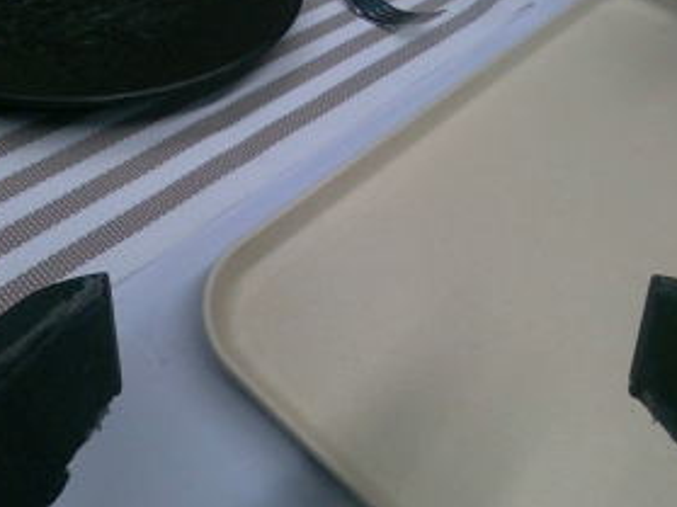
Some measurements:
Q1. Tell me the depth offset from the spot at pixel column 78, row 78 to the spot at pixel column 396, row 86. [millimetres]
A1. 53

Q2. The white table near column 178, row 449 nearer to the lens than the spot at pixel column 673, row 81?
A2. yes

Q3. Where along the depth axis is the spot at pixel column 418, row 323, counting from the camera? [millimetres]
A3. 189

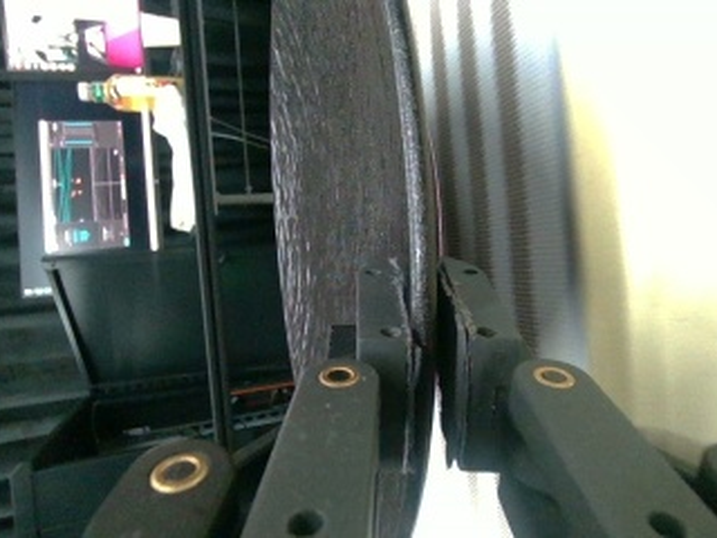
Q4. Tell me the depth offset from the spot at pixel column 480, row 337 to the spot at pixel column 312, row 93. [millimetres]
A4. 120

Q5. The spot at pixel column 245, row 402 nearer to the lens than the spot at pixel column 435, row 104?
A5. no

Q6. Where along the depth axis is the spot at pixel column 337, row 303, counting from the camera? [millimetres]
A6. 204

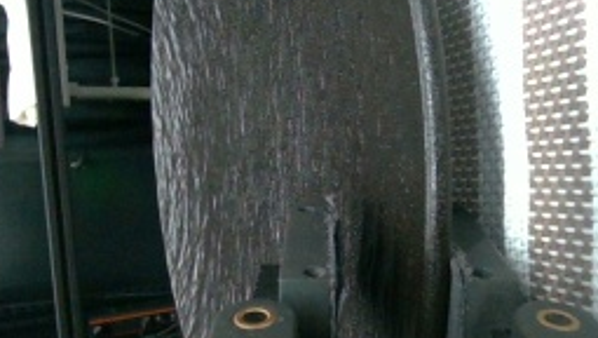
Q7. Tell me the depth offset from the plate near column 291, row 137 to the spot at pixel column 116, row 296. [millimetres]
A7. 1165

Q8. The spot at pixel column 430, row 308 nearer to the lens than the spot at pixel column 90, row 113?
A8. yes

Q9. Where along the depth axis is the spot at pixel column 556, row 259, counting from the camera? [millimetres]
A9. 77

